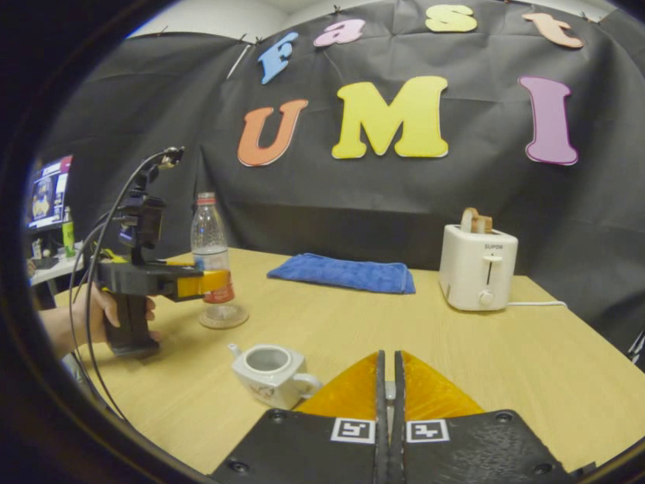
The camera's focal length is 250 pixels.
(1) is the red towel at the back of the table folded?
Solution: The towel there is blue, not red, and it does look folded.
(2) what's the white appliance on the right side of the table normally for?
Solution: It's a toaster, used for toasting slices of bread.
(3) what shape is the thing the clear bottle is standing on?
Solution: round, like a flat disc
(4) Say whether pixel (342, 66) sits closer to the lens than pixel (204, 223) does.
Solution: No.
